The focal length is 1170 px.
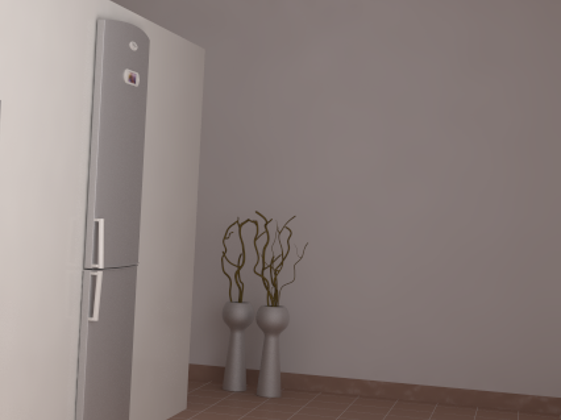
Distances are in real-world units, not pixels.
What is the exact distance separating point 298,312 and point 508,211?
1440 mm

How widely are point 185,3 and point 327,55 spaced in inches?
39.8

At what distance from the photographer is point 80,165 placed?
15.6 ft

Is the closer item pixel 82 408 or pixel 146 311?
pixel 82 408

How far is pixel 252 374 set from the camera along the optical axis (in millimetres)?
7464

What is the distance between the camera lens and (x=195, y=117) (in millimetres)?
6361

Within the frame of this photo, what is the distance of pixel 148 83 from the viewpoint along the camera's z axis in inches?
218

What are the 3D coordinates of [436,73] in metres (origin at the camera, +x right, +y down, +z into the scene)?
(0.96, -0.84, 7.24)

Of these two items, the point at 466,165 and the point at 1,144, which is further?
the point at 466,165

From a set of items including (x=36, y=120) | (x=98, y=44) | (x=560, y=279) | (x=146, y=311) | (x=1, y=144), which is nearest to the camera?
(x=1, y=144)

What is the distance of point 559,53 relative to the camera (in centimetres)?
710

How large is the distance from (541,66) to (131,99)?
3020 mm

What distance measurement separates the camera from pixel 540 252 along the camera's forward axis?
7.11 m

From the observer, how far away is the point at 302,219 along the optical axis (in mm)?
7413

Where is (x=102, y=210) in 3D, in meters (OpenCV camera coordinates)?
(-0.75, 0.00, 4.89)

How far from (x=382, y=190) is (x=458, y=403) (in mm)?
1373

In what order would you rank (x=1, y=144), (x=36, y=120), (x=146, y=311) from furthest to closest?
(x=146, y=311), (x=36, y=120), (x=1, y=144)

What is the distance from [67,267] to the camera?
15.4ft

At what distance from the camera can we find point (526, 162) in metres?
7.13

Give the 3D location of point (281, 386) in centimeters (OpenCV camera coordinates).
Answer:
(0, 111, 743)

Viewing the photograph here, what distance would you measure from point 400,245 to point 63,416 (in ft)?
10.1

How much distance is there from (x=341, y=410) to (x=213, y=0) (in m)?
2.74
